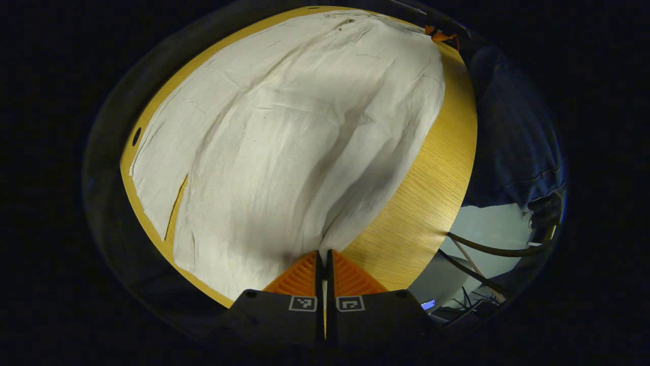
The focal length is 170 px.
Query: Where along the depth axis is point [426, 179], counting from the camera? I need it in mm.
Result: approximately 134 millimetres
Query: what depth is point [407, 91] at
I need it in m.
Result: approximately 0.137 metres
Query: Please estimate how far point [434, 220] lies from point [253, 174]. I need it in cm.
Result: approximately 18.1 centimetres
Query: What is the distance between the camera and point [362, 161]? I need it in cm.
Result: approximately 13.5 centimetres
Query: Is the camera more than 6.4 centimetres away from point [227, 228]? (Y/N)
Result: Y
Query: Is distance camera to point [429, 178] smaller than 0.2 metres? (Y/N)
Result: Y
